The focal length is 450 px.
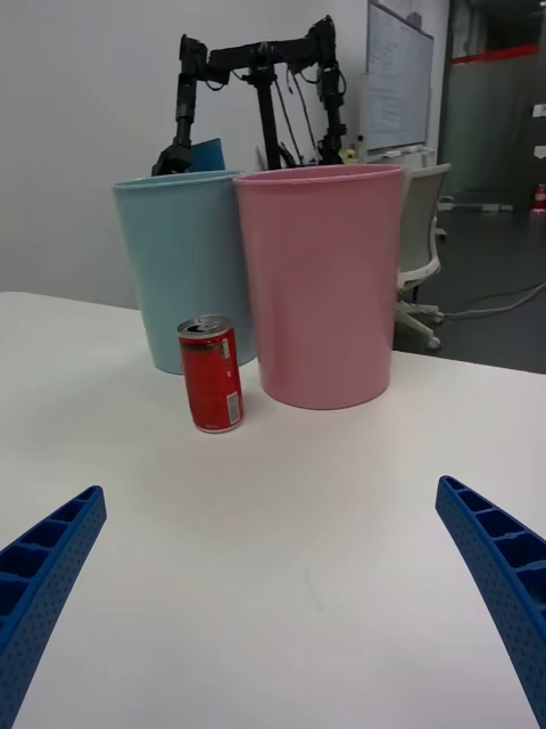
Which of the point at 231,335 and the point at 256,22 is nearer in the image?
the point at 231,335

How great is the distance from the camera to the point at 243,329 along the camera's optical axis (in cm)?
55.0

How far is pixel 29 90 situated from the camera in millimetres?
1451

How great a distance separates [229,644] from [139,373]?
380 mm

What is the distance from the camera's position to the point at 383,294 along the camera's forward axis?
1.382ft

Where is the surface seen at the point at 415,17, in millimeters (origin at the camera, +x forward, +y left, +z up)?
(4403, -1465, 3493)

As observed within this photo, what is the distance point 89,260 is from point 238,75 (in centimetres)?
106.2

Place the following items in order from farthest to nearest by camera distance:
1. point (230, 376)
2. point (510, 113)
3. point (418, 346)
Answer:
point (510, 113) → point (418, 346) → point (230, 376)

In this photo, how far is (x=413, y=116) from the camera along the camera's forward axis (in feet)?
13.146

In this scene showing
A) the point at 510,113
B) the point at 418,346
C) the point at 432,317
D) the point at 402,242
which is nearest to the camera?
the point at 402,242

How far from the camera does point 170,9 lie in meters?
1.871

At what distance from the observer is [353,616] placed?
0.258 metres

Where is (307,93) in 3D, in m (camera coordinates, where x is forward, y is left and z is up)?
(2.940, -0.258, 1.818)

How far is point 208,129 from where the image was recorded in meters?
2.200

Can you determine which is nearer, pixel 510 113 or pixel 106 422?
pixel 106 422

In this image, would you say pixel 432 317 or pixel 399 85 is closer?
pixel 432 317

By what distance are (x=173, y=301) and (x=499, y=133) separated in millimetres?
6892

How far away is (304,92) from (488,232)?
3.074 meters

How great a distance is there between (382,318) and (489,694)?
0.984 ft

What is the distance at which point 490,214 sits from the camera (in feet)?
19.513

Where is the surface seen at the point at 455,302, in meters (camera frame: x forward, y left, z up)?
(3.126, -1.310, 0.461)

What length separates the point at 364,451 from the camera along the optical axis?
39.4cm

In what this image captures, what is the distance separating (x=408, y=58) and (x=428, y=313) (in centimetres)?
234.0
